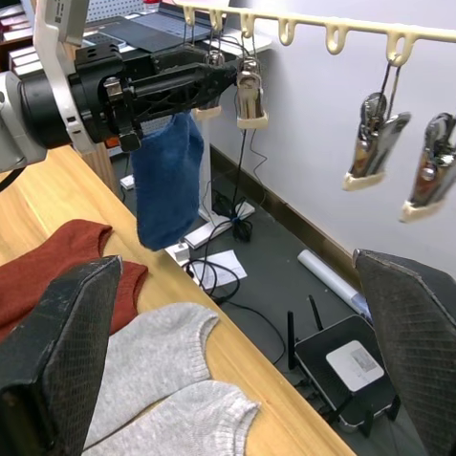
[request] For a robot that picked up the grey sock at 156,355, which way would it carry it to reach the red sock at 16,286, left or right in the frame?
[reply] Left.
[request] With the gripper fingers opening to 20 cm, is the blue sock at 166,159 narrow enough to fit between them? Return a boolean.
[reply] True
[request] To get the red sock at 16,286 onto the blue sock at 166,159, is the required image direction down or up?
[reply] Up.
